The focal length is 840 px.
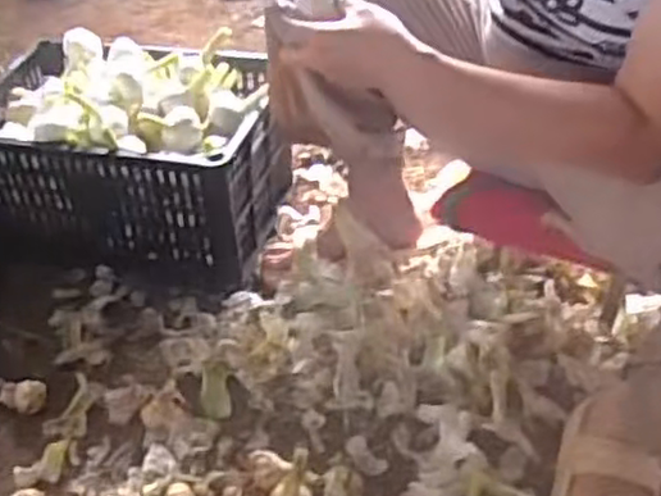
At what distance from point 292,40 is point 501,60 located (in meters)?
0.278

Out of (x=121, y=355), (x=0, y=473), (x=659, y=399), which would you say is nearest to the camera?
(x=659, y=399)

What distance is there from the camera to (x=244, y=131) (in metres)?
1.127

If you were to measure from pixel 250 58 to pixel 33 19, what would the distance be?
2.895 ft

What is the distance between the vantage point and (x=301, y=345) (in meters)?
1.060

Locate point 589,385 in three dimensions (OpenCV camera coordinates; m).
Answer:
(0.307, 0.166, 1.060)

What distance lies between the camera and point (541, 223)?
3.386 ft

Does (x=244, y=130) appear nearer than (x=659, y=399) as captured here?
No

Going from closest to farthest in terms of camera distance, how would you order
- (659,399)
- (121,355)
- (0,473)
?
(659,399) < (0,473) < (121,355)

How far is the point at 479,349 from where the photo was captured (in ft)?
3.466

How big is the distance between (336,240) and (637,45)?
0.497 m

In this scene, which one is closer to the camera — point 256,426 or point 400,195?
point 256,426

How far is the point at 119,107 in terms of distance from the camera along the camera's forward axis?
45.72 inches

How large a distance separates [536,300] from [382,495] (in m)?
0.327

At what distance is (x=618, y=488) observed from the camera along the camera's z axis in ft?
3.043

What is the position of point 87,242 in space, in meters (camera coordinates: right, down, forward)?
(-0.365, -0.009, 1.238)

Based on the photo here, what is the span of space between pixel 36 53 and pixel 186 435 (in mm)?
705

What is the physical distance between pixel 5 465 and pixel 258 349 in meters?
0.347

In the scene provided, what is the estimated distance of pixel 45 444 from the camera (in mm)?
1018

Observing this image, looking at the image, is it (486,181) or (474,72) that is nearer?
(474,72)

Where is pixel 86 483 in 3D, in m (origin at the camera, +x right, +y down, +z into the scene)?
(-0.291, 0.283, 0.969)

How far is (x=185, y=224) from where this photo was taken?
115.6 centimetres

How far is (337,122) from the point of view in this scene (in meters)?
1.136
